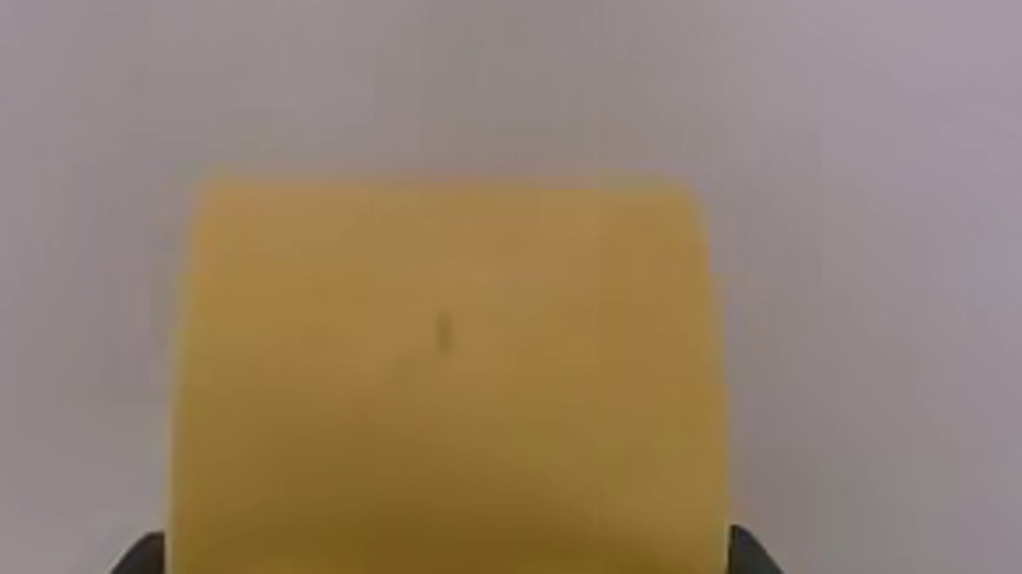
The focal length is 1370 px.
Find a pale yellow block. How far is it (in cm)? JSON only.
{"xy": [449, 561], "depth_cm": 7.6}
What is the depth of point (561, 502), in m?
0.077
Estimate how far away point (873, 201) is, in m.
0.135
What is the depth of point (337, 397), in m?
0.077
